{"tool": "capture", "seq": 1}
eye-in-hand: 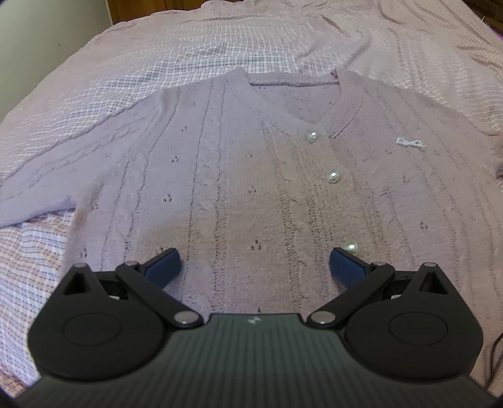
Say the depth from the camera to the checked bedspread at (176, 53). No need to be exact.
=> 407 mm
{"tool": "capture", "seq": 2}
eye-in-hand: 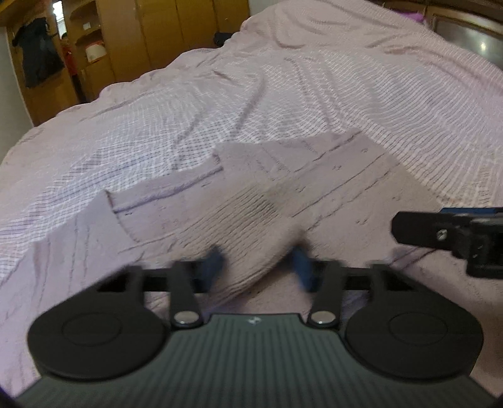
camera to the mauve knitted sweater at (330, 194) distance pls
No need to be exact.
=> 197 mm
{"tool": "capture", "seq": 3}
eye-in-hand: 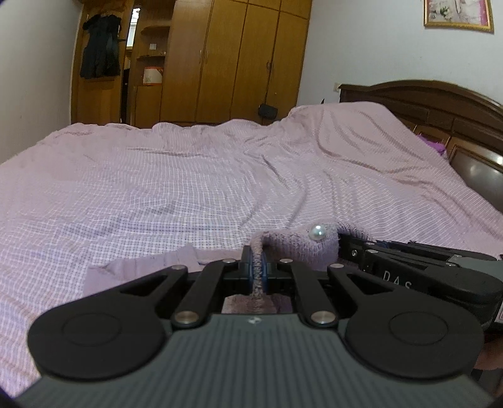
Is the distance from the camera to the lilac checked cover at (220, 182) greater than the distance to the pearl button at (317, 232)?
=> yes
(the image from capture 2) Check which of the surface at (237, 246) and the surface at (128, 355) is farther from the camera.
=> the surface at (237, 246)
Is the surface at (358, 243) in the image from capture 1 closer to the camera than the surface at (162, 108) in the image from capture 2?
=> yes
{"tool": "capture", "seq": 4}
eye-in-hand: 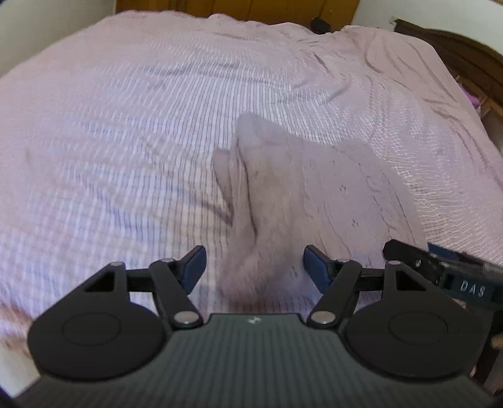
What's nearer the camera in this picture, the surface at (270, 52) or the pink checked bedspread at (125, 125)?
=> the pink checked bedspread at (125, 125)
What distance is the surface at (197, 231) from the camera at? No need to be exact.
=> 234 mm
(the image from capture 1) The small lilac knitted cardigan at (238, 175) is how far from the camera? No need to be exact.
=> 195 mm
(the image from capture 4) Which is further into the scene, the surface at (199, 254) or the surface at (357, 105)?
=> the surface at (357, 105)
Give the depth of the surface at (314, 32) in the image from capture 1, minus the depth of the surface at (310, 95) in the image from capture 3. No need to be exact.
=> -2043 mm
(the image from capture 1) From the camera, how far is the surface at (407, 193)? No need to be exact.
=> 177 mm
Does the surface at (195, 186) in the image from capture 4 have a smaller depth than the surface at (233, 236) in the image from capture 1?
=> no
